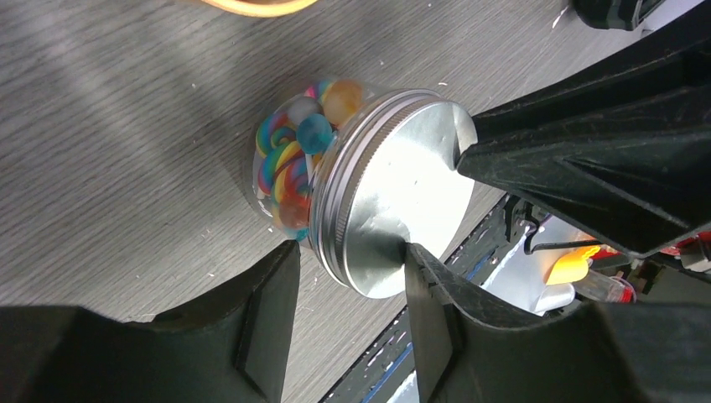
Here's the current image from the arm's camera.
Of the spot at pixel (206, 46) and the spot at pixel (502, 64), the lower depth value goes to the spot at pixel (206, 46).
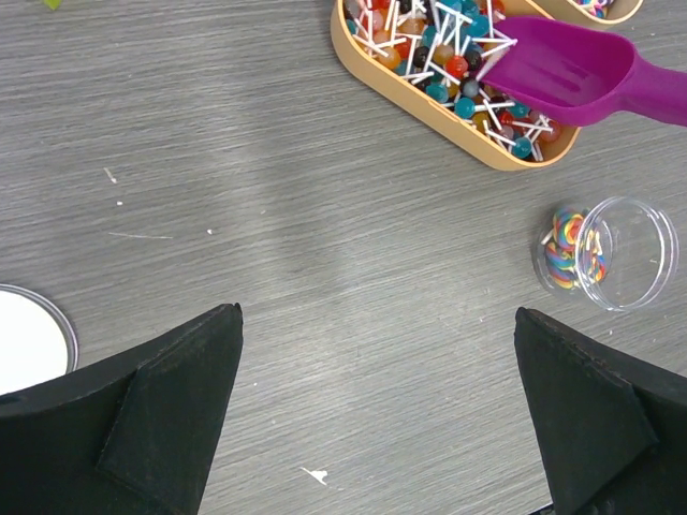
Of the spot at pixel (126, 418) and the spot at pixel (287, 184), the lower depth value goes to the spot at pixel (126, 418).
